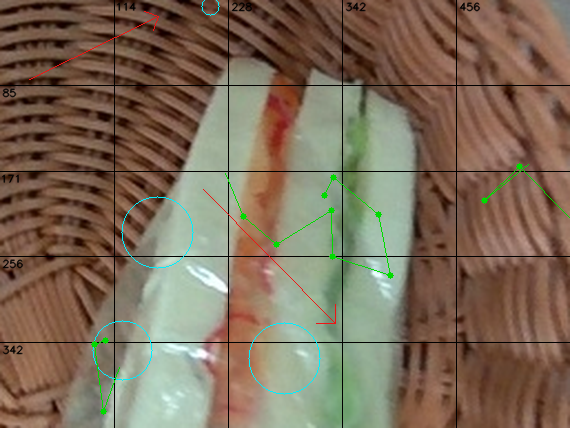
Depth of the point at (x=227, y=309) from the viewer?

15.9 centimetres.

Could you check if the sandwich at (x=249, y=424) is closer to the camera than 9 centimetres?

No.

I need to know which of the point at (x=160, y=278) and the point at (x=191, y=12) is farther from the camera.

The point at (x=191, y=12).

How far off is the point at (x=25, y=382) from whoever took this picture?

23.0 centimetres.

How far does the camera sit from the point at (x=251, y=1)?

21.2 centimetres.

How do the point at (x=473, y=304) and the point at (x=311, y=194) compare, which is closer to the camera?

The point at (x=311, y=194).

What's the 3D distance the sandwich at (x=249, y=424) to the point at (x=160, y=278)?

3.1 centimetres.

